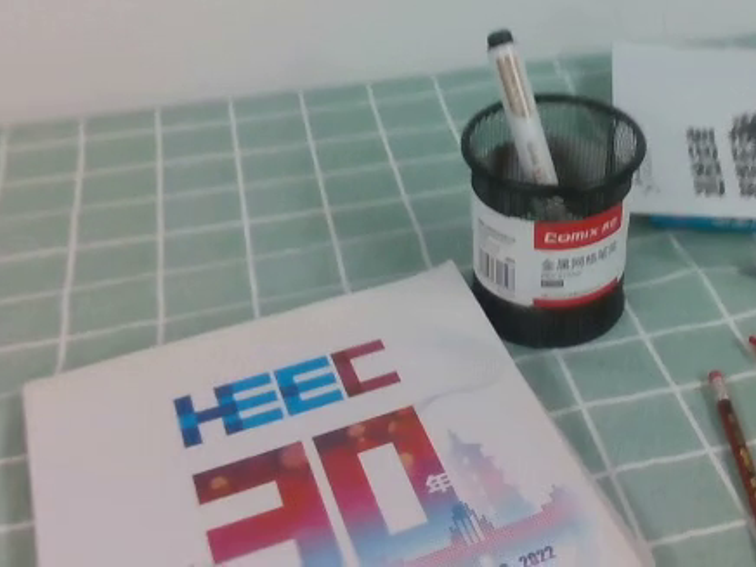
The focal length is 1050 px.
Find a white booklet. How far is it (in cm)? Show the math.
Position in the image: (366, 427)
Edges: (26, 415), (545, 415)
Span in the image = 545 - 26 = 519 px
Physical span ~ 23.4 cm
Distance = focal length * physical span / span in the image = 1050 * 23.4 / 519 = 47.3 cm
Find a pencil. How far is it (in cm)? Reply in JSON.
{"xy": [737, 441], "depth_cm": 48.4}
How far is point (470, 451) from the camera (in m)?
0.459
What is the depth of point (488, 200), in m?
0.506
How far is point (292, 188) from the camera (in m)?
0.659
